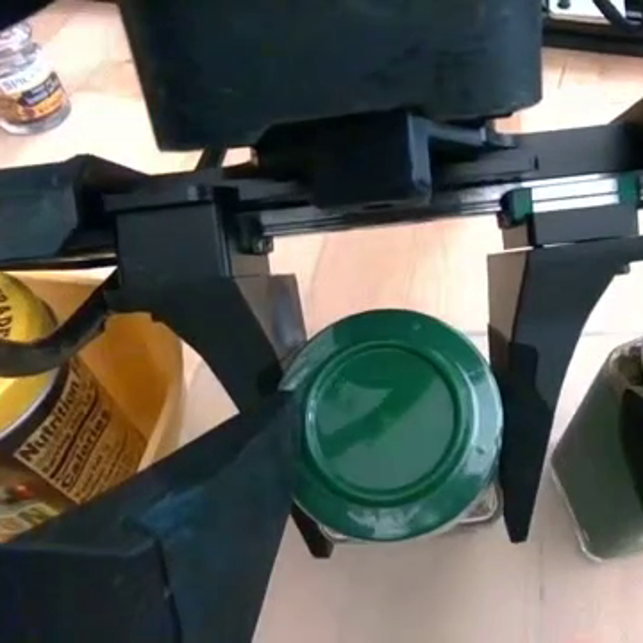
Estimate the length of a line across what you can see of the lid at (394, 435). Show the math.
Real size ≈ 4.8 cm
Endpoints: (381, 309), (406, 538)
Apparent size = √((406 − 381)² + (538 − 309)²) = 230 px
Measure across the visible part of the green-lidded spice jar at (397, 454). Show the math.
Real size ≈ 4.8 cm
Endpoints: (382, 310), (407, 538)
Apparent size = √((407 − 382)² + (538 − 310)²) = 229 px
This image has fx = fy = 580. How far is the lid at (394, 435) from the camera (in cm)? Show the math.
Depth = focal length × real size ÷ apparent size = 580 × 4.8 ÷ 230 = 12.1 cm
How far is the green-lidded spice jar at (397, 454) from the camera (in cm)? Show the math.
Depth = focal length × real size ÷ apparent size = 580 × 4.8 ÷ 229 = 12.2 cm
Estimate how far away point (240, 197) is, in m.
0.13
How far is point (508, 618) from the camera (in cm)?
20.0
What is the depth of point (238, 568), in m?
0.08
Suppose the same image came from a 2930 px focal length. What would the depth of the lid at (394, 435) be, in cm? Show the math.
Depth = focal length × real size ÷ apparent size = 2930 × 4.8 ÷ 230 = 61.1 cm
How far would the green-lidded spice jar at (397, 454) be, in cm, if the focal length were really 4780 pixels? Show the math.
Depth = focal length × real size ÷ apparent size = 4780 × 4.8 ÷ 229 = 100.2 cm
